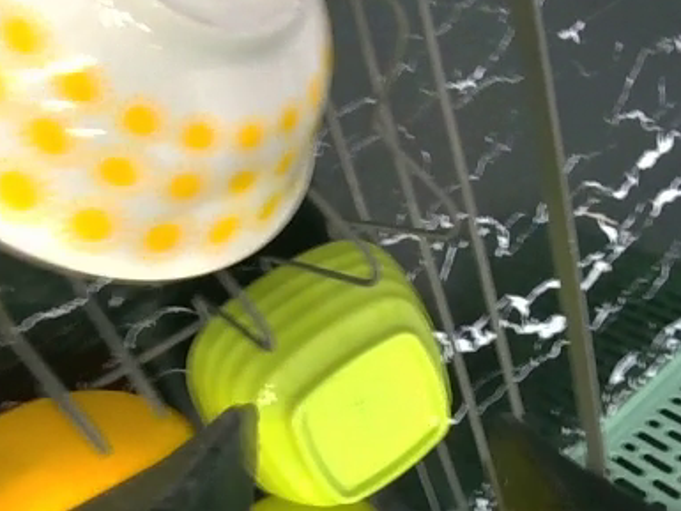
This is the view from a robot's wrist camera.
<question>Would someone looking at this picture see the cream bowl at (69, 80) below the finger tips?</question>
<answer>No.</answer>
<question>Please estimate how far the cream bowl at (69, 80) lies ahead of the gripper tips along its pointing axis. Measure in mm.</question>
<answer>About 41 mm.</answer>
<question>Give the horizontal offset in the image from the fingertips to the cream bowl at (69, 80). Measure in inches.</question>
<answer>Maybe 2.2 in left.</answer>
